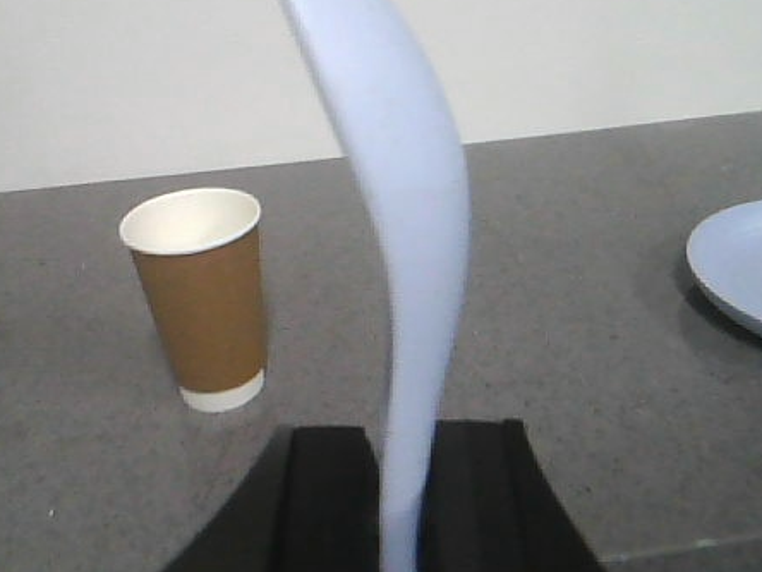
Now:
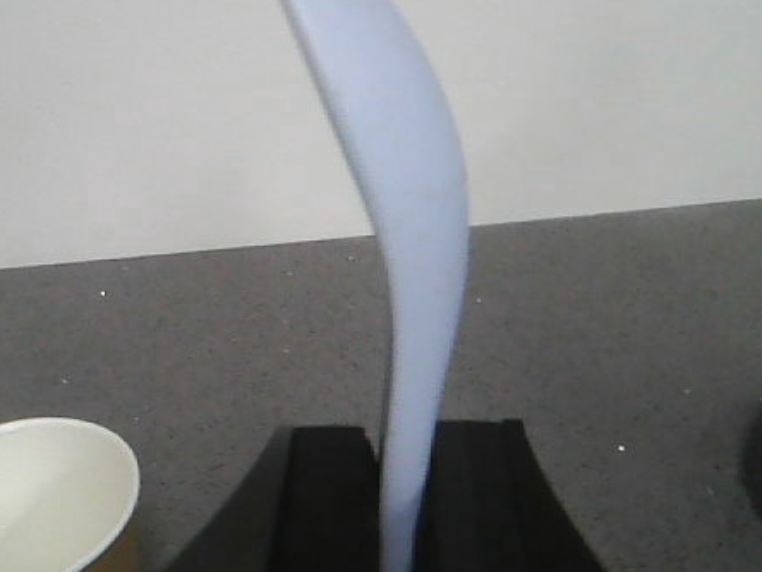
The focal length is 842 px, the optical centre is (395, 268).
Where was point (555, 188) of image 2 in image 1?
[565, 108]
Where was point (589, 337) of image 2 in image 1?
[579, 201]
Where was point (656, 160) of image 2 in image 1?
[646, 84]
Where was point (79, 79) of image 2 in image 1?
[209, 33]
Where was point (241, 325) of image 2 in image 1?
[324, 202]
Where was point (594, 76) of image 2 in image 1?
[589, 17]
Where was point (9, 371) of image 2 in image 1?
hidden
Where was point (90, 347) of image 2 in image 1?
hidden
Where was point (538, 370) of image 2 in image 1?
[537, 220]
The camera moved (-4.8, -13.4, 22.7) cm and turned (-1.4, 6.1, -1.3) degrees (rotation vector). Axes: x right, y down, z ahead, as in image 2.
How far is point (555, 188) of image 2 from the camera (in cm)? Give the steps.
Match in image 1: (565, 108)
Lens distortion: small
Without the rotation = (565, 108) rotated by (1.4, -6.1, 1.3) degrees = (478, 92)
Parallax in y = 92 − 188 = -96 px
Pixels from centre = 92 − 268 = -176 px
Depth = (focal length × move down − pixels from centre × move ahead) / parallax = (842 × (-13.4) − (-176) × 22.7) / (-96) = (-11282.8 − (-3995.2)) / (-96) = -7287.6 / (-96) = 75.9 cm
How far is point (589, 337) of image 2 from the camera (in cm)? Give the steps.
Match in image 1: (579, 201)
Lens distortion: small
Without the rotation = (579, 201) rotated by (1.4, -6.1, 1.3) degrees = (489, 185)
Parallax in y = 185 − 337 = -152 px
Pixels from centre = 185 − 268 = -83 px
Depth = (focal length × move down − pixels from centre × move ahead) / parallax = (842 × (-13.4) − (-83) × 22.7) / (-152) = (-11282.8 − (-1884.1)) / (-152) = -9398.7 / (-152) = 61.8 cm
